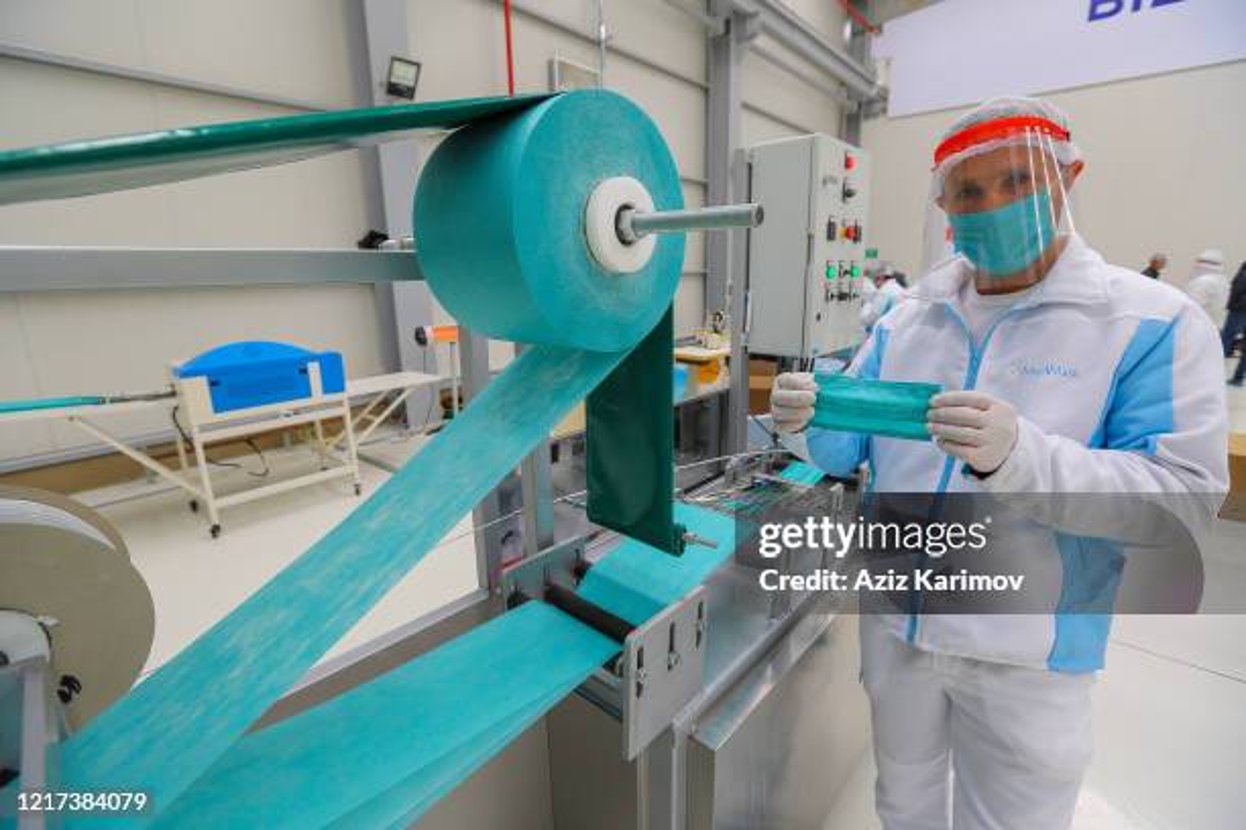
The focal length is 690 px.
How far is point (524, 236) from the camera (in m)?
0.62
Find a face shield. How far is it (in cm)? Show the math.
Position in the image: (1002, 196)
Endpoints: (976, 275), (1033, 114)
Apparent size = √((1033 − 976)² + (275 − 114)²) = 171 px
True size ≈ 25.0 cm
Depth = focal length × true size / apparent size = 690 × 25.0 / 171 = 100.9 cm
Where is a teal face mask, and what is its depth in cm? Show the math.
Position in the image: (874, 405)
Endpoints: (817, 401), (929, 409)
Apparent size = √((929 − 817)² + (409 − 401)²) = 112 px
True size ≈ 15.3 cm
Depth = focal length × true size / apparent size = 690 × 15.3 / 112 = 94.3 cm
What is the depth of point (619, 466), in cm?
91.2
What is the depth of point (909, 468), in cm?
116.9
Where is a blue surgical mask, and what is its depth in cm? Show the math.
Position in the image: (1004, 234)
Endpoints: (957, 249), (1051, 222)
Apparent size = √((1051 − 957)² + (249 − 222)²) = 98 px
True size ≈ 14.4 cm
Depth = focal length × true size / apparent size = 690 × 14.4 / 98 = 101.4 cm
